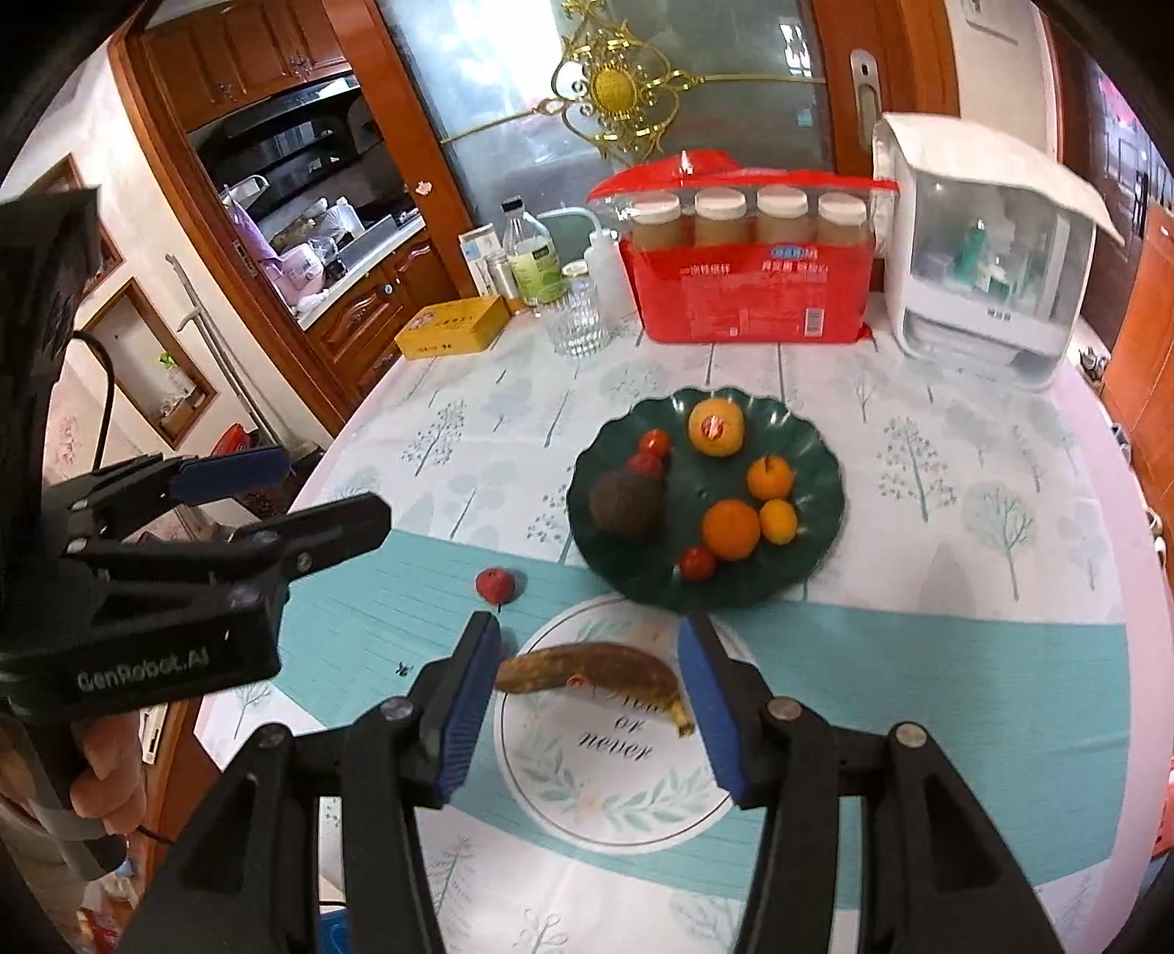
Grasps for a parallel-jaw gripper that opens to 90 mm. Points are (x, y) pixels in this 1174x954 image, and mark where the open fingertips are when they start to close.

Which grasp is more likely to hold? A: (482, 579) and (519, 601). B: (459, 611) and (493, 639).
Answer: A

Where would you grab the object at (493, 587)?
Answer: [[479, 611], [521, 569]]

